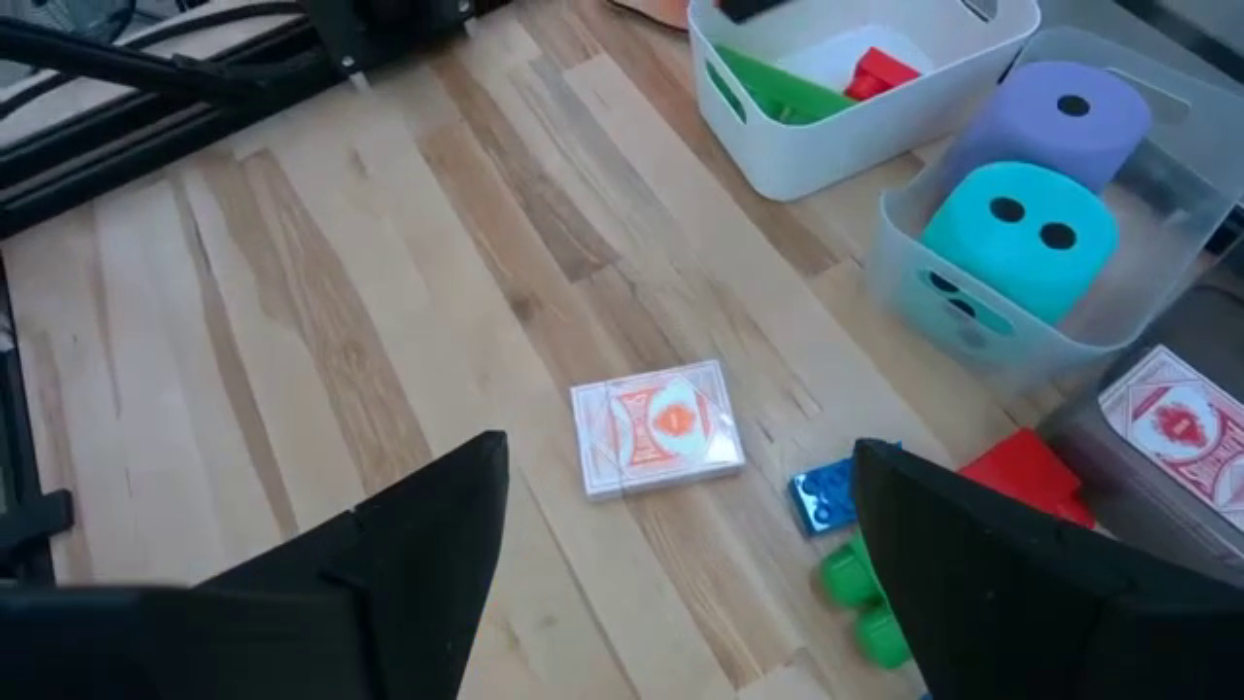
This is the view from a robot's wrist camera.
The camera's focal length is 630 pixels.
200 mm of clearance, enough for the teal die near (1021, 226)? yes
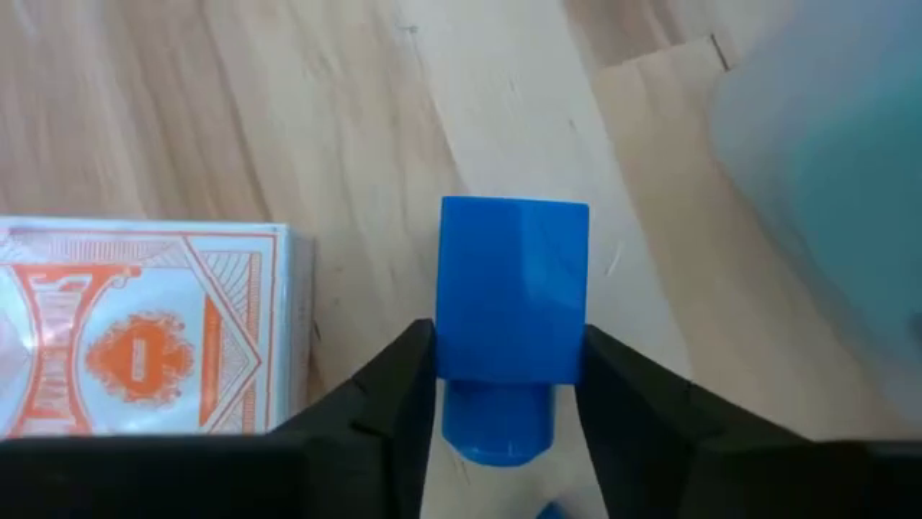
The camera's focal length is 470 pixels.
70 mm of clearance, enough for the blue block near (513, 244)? yes
